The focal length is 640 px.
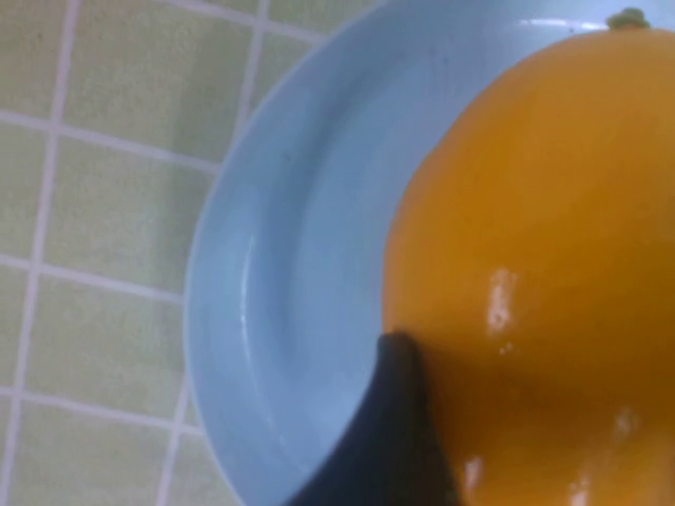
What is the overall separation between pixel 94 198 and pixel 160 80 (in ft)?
0.129

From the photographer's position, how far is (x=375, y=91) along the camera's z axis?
18.2cm

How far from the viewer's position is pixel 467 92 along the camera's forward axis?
0.183 meters

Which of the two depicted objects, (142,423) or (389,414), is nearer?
(389,414)

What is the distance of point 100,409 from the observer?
204 mm

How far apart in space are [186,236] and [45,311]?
0.049 metres

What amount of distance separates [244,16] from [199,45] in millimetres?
15

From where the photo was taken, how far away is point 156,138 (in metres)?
0.185

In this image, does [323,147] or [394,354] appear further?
[323,147]

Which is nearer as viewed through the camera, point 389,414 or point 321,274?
point 389,414

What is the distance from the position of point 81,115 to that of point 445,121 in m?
0.104

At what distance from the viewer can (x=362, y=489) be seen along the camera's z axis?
6.7 centimetres

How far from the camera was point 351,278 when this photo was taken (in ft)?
0.641

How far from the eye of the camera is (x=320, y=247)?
192 millimetres

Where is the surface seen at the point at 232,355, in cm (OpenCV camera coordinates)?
(-3.1, 2.7, 19.4)

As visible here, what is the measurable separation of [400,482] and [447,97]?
0.137 m

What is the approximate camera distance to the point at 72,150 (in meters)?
0.185

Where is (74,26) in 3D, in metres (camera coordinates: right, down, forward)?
(-0.073, -0.067, 0.181)

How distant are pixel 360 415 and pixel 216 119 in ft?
0.395

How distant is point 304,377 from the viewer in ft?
0.656

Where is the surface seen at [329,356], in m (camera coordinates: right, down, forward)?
(-0.002, 0.028, 0.201)
